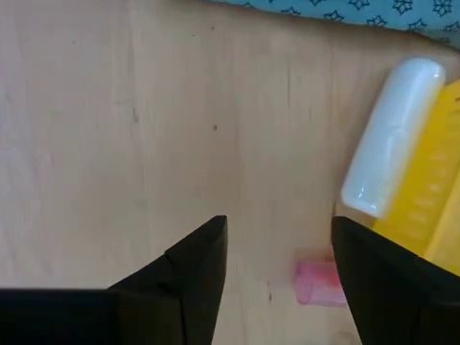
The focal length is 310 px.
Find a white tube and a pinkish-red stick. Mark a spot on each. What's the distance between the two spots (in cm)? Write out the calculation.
White tube: pixel (387, 150), depth ≈ 17.5 cm
Pinkish-red stick: pixel (315, 282), depth ≈ 18.8 cm
Difference across the image ≈ 8.7 cm
Depth difference = 18.8 − 17.5 = 1.3 cm
Distance = √(difference across the image² + depth difference²) = √(8.7² + 1.3²) = 8.8 cm
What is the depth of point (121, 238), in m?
0.16
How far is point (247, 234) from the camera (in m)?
0.18
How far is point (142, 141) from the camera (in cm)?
15.9
